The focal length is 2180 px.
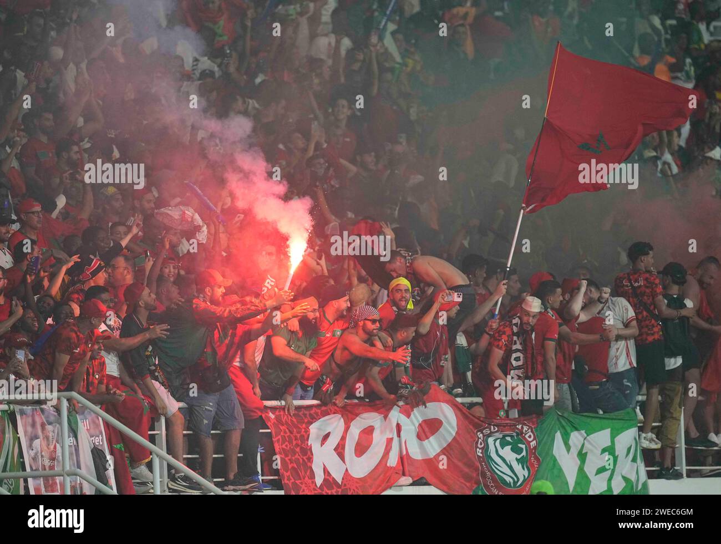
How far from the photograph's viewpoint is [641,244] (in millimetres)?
19594

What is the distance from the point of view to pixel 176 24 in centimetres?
1956

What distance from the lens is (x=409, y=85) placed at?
64.6 feet

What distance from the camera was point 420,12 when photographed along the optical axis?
19828 mm

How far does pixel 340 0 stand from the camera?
64.9 ft

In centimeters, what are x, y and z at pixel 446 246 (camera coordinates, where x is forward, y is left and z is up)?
(1948, -77, 23)

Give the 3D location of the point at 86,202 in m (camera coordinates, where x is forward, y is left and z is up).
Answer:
(19.34, 2.42, 0.62)

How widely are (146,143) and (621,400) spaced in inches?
188

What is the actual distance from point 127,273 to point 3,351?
1.28 metres

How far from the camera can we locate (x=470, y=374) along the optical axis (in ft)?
63.2

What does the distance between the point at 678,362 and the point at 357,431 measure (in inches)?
116

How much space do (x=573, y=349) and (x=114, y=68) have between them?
480 centimetres

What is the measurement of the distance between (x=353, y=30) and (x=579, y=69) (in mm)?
2075

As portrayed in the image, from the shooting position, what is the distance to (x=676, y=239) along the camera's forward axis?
64.5 feet

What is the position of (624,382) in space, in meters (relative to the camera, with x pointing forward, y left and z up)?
(19.33, -2.34, -0.98)

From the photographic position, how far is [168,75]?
19.5 m

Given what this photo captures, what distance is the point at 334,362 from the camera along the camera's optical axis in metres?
19.2

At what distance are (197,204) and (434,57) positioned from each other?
255cm
